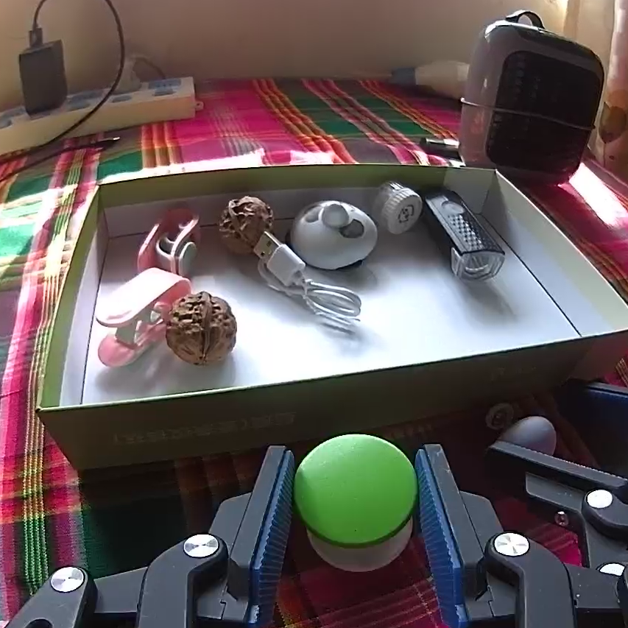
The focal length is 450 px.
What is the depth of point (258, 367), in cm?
17.6
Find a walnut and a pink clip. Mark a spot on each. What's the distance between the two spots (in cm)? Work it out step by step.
Walnut: pixel (200, 329), depth ≈ 15.7 cm
Pink clip: pixel (135, 309), depth ≈ 15.5 cm
Difference across the image ≈ 2.7 cm
Depth difference = 15.7 - 15.5 = 0.2 cm
Straight-line distance = √(difference across the image² + depth difference²) = √(2.7² + 0.2²) = 2.7 cm
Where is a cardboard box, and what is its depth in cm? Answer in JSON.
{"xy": [437, 342], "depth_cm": 20.1}
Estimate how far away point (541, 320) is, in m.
0.222
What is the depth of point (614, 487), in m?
0.105
